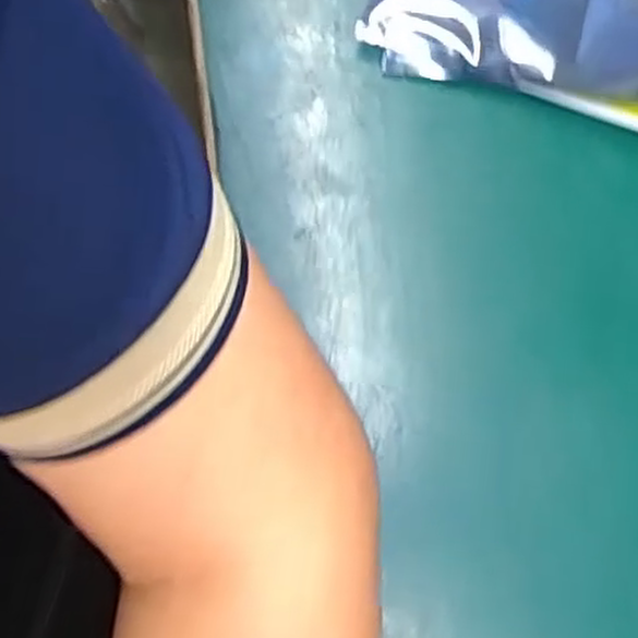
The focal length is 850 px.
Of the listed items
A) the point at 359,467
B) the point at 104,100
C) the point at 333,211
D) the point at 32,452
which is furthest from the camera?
the point at 333,211

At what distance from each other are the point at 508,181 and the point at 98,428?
20.5cm

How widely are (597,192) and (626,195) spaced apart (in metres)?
0.013

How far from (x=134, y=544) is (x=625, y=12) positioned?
0.299 meters

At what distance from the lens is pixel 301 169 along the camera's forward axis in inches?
13.60

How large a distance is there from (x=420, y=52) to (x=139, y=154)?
0.193 metres

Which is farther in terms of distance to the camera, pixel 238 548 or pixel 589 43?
pixel 589 43

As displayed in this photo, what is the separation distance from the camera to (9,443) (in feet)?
0.697

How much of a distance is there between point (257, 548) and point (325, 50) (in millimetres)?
221

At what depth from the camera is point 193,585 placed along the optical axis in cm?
24.1

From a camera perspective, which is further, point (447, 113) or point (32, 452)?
point (447, 113)

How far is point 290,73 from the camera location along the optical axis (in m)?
0.361

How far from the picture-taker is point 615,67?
36.0 cm

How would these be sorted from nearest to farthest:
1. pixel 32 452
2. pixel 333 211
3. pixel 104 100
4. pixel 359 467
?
1. pixel 104 100
2. pixel 32 452
3. pixel 359 467
4. pixel 333 211

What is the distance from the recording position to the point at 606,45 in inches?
14.22

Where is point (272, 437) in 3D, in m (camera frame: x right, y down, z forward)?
(-0.012, 0.031, 0.232)

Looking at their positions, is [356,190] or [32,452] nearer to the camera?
[32,452]

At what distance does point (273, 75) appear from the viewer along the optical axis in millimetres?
361

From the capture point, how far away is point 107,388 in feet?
0.665

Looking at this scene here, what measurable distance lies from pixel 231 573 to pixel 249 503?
0.79 inches

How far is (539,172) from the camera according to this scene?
34.5 centimetres

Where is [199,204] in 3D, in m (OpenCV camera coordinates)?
(-0.030, -0.029, 0.213)

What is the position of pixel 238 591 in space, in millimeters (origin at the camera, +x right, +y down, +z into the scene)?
(-21, 72, 239)
